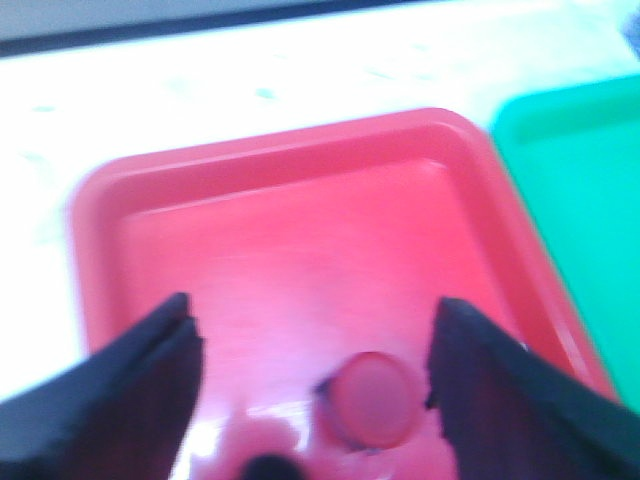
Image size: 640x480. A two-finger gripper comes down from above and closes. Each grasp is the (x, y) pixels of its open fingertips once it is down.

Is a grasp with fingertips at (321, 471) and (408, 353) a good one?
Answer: Yes

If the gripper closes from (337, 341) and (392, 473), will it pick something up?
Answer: Yes

